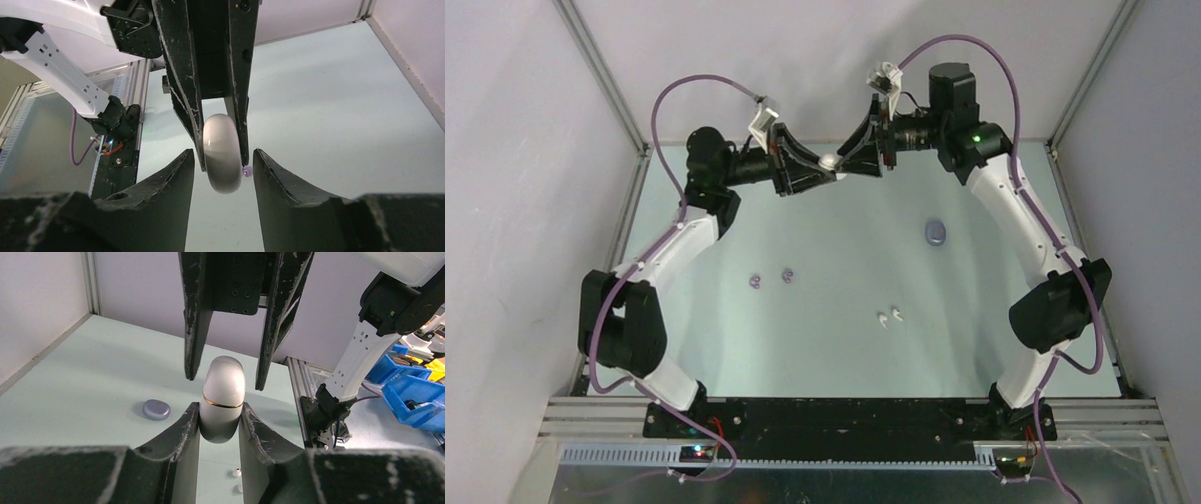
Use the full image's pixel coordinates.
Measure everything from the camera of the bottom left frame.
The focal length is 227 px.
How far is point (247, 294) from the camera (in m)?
0.174
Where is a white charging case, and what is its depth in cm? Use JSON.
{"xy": [223, 386], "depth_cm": 11.5}
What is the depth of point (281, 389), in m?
0.732
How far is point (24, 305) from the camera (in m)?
0.513
